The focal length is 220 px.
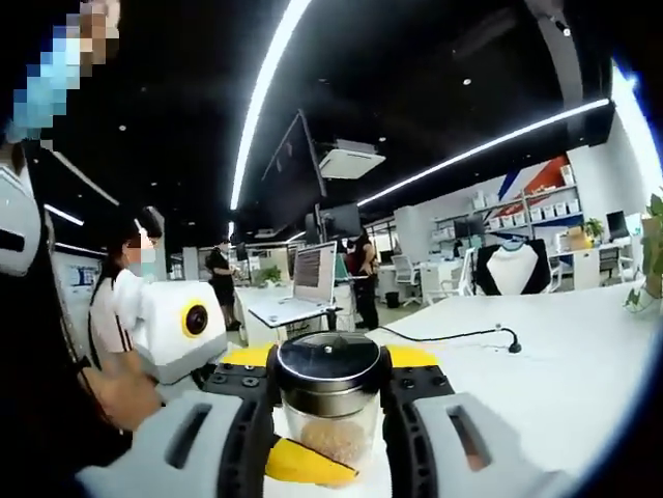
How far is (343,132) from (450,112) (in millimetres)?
1681

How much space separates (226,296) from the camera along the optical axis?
372.9 centimetres

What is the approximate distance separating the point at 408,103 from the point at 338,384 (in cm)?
317.1

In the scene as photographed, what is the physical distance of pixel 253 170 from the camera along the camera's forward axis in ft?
12.32

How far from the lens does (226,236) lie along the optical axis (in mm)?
5565

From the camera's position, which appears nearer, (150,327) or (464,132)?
(150,327)

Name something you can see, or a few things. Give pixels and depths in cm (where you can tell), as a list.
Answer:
- laptop (311, 275): 94.9 cm
- person (119, 301)

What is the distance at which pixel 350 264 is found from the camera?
98.24 inches

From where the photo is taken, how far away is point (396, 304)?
3.91 metres

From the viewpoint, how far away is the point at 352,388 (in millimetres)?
82

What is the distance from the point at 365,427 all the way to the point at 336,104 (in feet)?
9.84

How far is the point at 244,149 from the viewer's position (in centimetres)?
251.1

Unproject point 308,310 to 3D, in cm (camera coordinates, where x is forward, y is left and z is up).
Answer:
(77.5, 7.4, -22.8)

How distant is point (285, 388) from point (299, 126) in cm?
81.6

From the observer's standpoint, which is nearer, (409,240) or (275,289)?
(275,289)

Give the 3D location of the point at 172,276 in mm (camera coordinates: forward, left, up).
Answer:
(4652, 4096, -742)

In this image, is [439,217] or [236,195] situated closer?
[236,195]

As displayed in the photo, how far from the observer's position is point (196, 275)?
4.91m
